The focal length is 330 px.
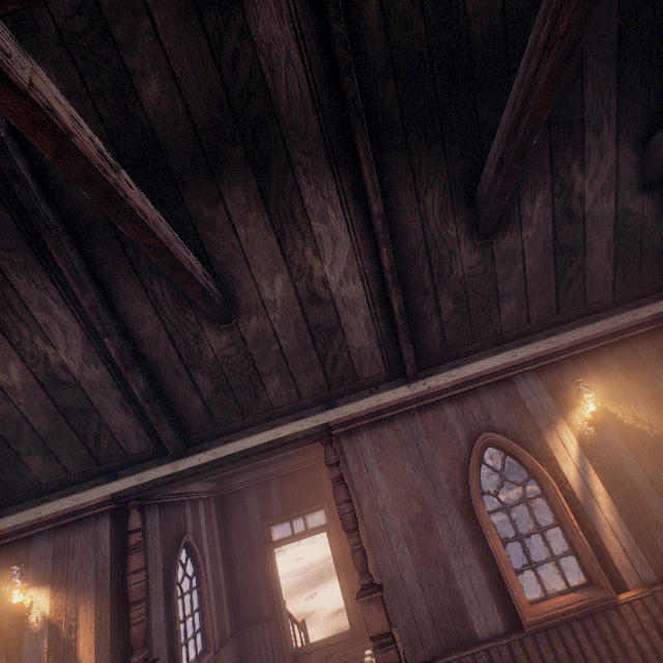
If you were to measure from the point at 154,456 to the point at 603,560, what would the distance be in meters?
6.62

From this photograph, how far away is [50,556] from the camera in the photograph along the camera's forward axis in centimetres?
508

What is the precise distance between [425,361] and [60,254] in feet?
17.5

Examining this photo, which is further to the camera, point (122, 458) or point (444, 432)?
point (122, 458)

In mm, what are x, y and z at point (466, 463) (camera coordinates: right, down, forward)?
(1994, 1949, 4891)

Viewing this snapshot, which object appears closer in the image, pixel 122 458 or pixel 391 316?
pixel 391 316

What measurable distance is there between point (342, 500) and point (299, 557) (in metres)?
26.7

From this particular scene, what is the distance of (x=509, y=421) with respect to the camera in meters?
5.05

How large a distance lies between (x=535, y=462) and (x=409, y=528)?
6.61ft

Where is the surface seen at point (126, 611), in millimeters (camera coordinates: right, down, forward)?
(-3064, 4197, 4965)

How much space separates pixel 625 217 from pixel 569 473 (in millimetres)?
3968

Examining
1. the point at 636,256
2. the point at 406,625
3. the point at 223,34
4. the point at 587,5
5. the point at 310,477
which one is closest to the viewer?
the point at 587,5

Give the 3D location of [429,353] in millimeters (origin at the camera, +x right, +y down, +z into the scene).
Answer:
(1625, 370, 5504)

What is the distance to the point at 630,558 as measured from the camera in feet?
13.9

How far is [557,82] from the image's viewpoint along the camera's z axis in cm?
297

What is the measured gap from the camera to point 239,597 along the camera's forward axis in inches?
312

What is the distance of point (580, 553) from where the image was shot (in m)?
4.27

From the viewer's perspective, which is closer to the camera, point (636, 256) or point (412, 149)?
point (412, 149)

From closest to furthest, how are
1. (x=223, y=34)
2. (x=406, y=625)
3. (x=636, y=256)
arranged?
(x=223, y=34) → (x=406, y=625) → (x=636, y=256)

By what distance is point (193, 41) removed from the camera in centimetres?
376

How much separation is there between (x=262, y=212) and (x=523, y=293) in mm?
4231

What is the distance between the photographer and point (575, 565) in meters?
9.52

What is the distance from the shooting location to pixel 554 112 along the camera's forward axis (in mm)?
4469
